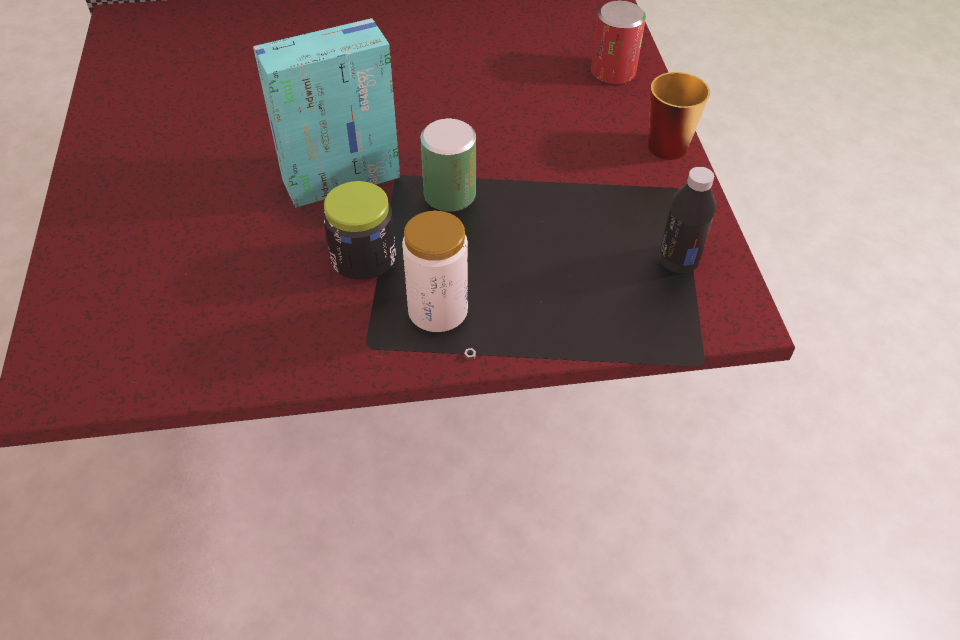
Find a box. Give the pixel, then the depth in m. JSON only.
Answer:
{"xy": [330, 108], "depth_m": 1.133}

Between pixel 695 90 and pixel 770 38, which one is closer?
pixel 695 90

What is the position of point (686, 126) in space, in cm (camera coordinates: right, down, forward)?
(29.4, -27.5, 124.7)

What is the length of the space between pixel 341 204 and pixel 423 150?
0.486 feet

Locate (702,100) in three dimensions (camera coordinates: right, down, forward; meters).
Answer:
(0.320, -0.315, 1.259)

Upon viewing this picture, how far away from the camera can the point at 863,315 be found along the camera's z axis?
2.17m

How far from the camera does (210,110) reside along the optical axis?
136.8cm

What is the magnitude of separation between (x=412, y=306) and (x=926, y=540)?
1322 millimetres

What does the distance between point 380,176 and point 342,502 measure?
2.769 ft

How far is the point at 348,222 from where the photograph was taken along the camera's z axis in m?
1.07

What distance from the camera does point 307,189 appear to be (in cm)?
121.5

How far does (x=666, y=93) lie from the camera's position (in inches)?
50.62

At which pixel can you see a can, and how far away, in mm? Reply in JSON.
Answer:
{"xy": [617, 42], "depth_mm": 1353}

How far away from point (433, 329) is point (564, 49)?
25.45 inches

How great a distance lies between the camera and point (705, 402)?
200.8 centimetres

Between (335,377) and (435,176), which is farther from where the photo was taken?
(435,176)

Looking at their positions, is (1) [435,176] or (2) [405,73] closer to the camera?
(1) [435,176]

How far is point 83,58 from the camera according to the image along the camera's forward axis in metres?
1.45

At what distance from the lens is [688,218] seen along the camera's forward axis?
1084 mm
